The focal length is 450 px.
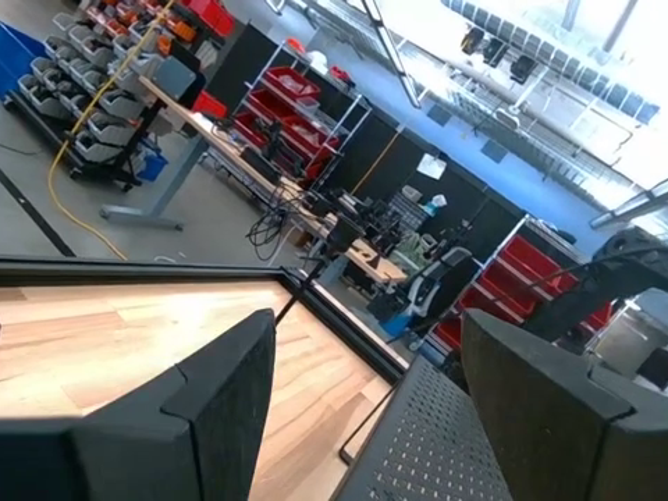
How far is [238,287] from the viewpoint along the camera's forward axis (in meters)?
0.689

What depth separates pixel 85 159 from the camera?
281.2cm

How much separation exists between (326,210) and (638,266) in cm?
196.3

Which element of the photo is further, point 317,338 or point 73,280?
point 317,338

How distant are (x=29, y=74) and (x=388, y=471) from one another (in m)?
3.648

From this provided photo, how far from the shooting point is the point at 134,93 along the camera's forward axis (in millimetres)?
2748

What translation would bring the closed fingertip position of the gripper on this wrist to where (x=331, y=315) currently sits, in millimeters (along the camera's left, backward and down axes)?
(13, -717, 99)

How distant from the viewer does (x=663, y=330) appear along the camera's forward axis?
3.754 metres

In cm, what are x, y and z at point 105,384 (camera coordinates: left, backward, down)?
(17.7, -34.3, 10.4)

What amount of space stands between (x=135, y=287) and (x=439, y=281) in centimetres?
331.0

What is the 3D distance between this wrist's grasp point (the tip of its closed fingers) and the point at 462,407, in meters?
0.335

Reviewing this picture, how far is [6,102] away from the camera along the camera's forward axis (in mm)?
2973

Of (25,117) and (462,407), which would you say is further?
(25,117)

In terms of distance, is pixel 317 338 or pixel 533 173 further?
pixel 533 173

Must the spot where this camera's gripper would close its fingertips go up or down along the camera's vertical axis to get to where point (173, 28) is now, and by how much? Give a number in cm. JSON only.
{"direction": "up", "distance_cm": 131.4}

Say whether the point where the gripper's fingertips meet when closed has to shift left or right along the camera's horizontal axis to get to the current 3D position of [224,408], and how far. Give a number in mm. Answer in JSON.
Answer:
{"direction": "left", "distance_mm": 27}

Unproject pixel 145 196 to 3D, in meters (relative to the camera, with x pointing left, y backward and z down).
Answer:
(1.384, -3.293, -0.392)

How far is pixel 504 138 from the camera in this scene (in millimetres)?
4608

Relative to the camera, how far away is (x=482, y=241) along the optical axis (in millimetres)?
4393

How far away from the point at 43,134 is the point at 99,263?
3.022m

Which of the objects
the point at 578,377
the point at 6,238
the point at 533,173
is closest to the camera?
the point at 578,377

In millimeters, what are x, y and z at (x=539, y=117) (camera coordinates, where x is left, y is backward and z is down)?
(-1895, -4164, -1226)

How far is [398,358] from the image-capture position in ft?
2.878

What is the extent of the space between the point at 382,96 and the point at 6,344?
501.2 centimetres

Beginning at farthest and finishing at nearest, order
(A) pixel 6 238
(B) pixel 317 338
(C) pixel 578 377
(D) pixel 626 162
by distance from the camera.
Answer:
1. (D) pixel 626 162
2. (A) pixel 6 238
3. (B) pixel 317 338
4. (C) pixel 578 377

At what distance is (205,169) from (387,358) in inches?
184.22

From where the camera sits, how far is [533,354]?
0.258 feet
